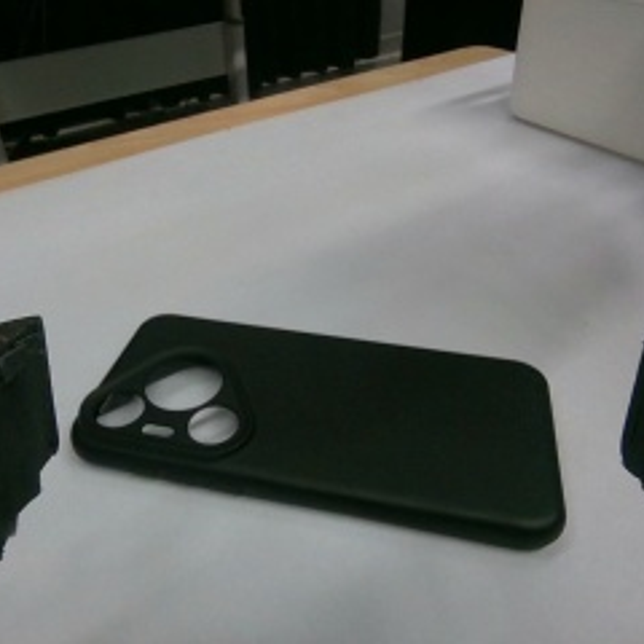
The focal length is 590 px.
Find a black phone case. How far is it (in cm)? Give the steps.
Position in the image: (395, 436)
Edge pixels: (109, 374), (556, 462)
Size in the image = √((556 - 109)² + (462 - 374)²) = 456 px
Physical size ≈ 16.2 cm
Depth = focal length · physical size / size in the image = 590 · 16.2 / 456 = 21.0 cm
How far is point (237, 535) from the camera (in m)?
0.182
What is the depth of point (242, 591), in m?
0.168
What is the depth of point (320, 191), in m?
0.362
